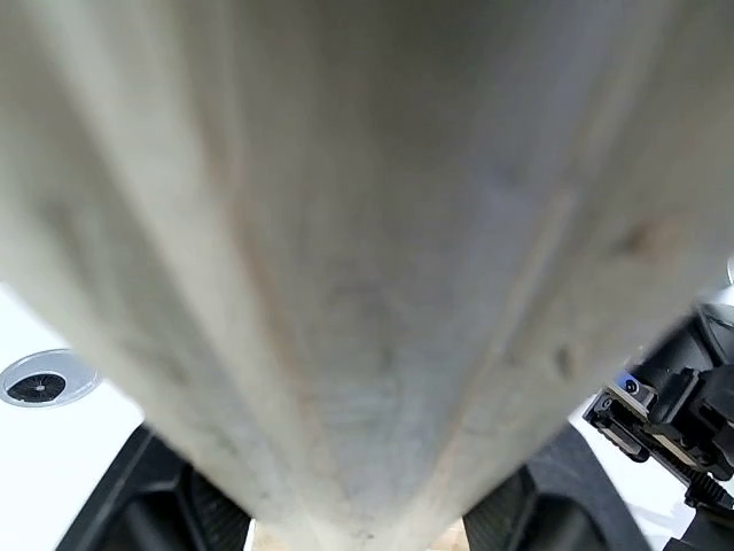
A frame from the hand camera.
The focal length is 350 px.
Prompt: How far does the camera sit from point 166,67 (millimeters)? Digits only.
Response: 81

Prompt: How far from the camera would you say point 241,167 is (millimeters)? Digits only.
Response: 67

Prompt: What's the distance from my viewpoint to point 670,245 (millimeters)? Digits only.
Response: 68

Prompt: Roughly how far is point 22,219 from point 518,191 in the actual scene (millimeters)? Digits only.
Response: 89

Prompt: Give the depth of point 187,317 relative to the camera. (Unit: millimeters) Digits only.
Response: 69

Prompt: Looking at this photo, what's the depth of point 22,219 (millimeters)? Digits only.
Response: 59

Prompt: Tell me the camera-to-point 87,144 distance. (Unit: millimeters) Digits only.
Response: 62

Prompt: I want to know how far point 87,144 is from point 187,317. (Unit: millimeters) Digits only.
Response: 35

